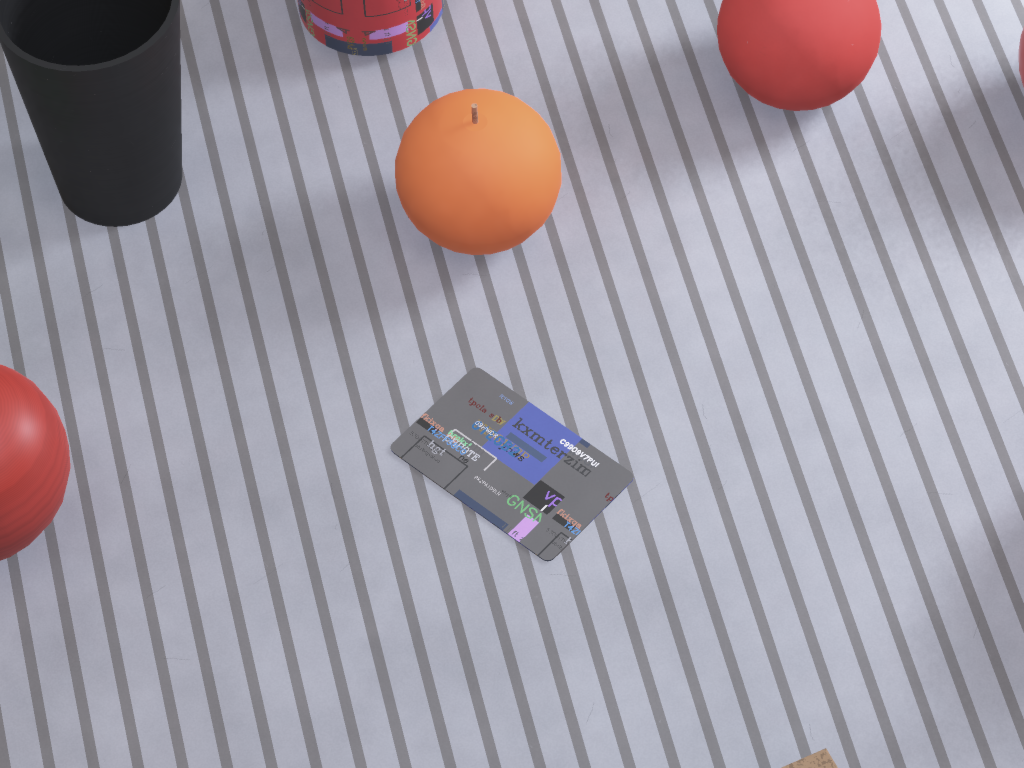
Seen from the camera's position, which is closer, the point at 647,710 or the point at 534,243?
the point at 647,710

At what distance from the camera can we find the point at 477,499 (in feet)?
4.376

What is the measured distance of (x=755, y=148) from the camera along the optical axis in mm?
1437

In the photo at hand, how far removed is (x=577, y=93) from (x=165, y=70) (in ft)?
0.651

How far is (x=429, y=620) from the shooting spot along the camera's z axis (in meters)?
1.302

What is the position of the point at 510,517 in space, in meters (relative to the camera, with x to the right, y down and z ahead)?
(-0.001, 0.053, 1.328)

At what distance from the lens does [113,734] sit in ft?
4.189

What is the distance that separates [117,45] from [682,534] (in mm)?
322

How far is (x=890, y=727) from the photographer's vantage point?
1.268 metres

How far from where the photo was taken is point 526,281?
1.398m

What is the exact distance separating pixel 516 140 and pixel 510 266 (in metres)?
0.063

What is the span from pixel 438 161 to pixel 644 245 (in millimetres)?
102

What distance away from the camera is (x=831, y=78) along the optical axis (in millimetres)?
1410

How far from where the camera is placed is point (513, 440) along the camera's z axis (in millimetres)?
1350

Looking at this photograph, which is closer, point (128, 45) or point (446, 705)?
point (446, 705)

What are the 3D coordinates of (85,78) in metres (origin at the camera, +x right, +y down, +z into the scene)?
(-0.169, -0.121, 1.329)
